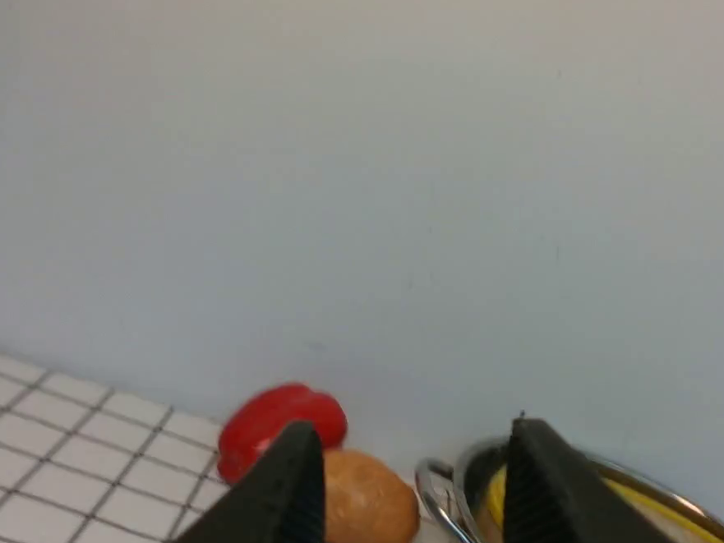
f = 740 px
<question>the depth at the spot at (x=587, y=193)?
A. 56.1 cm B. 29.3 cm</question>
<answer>A</answer>
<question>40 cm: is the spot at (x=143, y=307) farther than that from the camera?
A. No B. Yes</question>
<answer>B</answer>
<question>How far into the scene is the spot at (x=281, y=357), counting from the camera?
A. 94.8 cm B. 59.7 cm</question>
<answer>B</answer>
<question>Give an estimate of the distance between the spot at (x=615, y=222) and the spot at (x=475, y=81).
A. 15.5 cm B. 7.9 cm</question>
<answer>A</answer>
